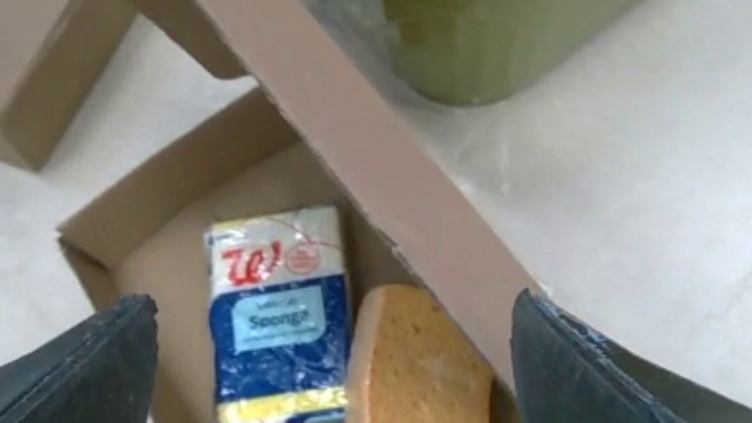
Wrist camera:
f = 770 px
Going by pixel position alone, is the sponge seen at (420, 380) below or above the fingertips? Below.
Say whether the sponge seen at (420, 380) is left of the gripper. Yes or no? No.
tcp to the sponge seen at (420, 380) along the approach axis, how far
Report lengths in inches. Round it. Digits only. 4
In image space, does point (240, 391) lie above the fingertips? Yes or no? No.
